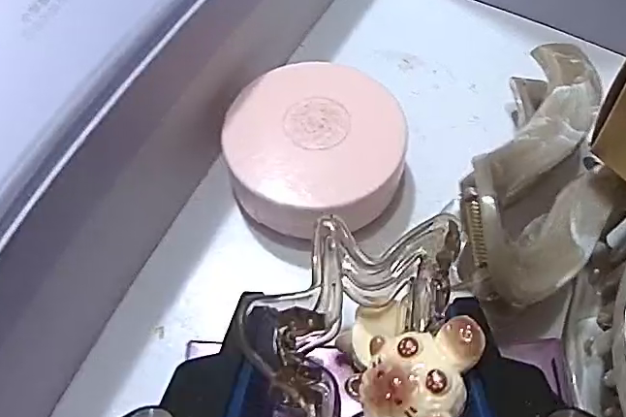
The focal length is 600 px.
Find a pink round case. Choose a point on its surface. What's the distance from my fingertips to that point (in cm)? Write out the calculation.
Where the fingertips would meet: at (352, 312), depth ≈ 13.1 cm
Pink round case: at (315, 137), depth ≈ 15.6 cm
Ahead = object depth - fingertip depth = 15.6 - 13.1 = 2.5 cm
Right of the fingertips ≈ -1.0 cm
Down from the fingertips ≈ -4.0 cm
Straight-line distance = sqrt(ahead^2 + right^2 + down^2) = sqrt(2.5^2 + (-1.0)^2 + (-4.0)^2) = 4.8 cm
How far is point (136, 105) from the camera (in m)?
0.13
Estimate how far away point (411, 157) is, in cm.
18.0
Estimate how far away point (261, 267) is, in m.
0.16
